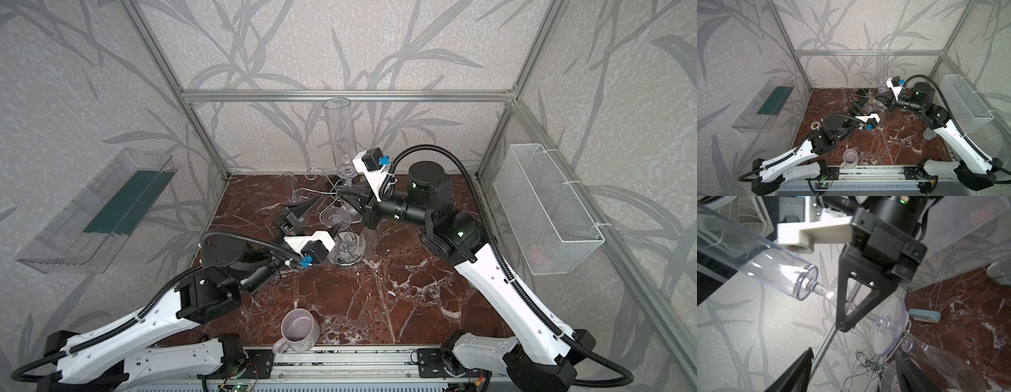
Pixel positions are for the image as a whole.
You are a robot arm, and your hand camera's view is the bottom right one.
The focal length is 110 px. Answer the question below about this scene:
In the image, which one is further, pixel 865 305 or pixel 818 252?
pixel 818 252

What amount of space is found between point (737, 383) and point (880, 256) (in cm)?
74.7

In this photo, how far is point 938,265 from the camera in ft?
2.207

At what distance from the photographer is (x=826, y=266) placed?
74.7 centimetres

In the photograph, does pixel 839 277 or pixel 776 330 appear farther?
pixel 776 330

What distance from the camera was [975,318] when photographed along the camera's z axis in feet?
1.357

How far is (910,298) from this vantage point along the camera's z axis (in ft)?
2.648

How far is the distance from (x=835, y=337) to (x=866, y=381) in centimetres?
30.9

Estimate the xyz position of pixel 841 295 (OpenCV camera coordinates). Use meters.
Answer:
(-0.013, 0.002, 0.116)

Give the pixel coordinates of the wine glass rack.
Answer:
(868, 364)

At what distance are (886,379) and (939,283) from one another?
684 millimetres

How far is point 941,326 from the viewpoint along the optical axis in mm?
503

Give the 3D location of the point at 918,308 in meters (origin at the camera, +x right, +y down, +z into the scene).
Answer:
(0.407, 0.084, 0.686)

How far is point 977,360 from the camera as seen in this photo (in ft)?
1.146

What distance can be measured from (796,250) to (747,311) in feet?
2.037

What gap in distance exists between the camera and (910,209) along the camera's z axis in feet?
0.350

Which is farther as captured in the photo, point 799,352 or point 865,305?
point 799,352

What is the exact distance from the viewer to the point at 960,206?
398 mm
